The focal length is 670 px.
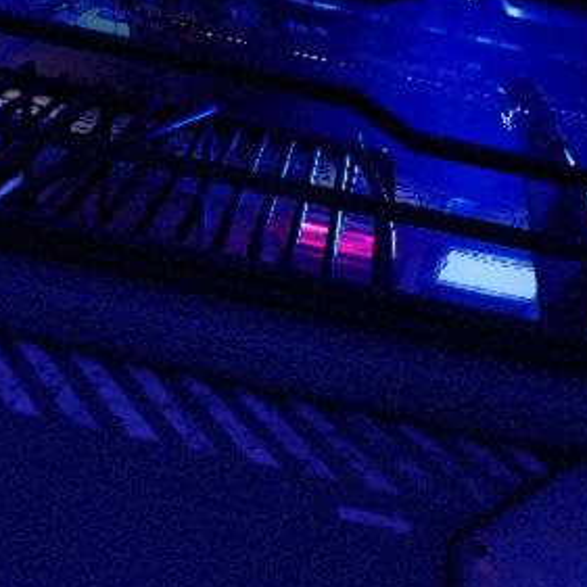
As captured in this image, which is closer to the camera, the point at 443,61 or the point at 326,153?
the point at 326,153

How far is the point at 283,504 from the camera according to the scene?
4.90ft

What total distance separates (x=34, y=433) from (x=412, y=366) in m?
0.97

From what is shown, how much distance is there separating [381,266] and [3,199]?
1542 millimetres

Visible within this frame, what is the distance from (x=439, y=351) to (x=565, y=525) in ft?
1.79

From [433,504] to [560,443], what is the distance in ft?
1.51

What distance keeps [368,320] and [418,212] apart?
0.34 m

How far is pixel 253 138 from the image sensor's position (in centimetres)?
413

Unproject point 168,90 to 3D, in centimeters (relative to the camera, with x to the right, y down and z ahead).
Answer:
(-500, -786, 2744)

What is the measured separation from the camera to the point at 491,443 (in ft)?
5.89

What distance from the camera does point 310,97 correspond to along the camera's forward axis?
162 cm

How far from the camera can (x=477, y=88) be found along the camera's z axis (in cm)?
2461

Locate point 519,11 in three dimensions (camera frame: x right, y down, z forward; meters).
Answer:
(3.24, -3.98, 10.18)

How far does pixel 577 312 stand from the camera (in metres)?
2.82

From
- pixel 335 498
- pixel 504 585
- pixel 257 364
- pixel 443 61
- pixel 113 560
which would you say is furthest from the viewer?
pixel 443 61

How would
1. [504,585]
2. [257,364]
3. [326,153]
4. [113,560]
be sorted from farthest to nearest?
[326,153] → [257,364] → [504,585] → [113,560]

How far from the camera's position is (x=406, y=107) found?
86.8ft

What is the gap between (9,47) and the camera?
3028 cm

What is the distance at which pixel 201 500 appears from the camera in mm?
1463

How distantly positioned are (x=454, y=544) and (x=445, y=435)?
1.24 feet

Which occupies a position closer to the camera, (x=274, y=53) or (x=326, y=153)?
(x=326, y=153)

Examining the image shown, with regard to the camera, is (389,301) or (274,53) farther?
(274,53)

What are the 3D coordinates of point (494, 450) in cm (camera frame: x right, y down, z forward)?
(54, 43, 178)
